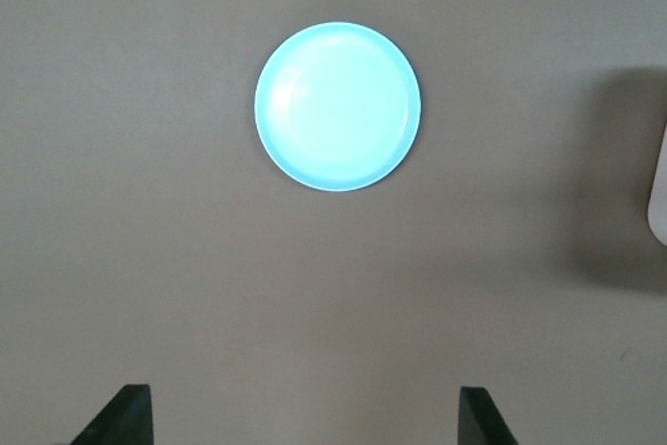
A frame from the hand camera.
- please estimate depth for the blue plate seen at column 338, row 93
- Roughly 58.7 cm.
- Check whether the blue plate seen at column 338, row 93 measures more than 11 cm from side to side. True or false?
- True
